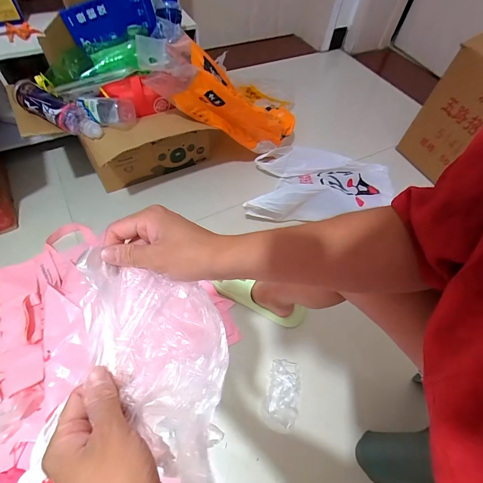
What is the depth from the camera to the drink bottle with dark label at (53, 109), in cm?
73.4
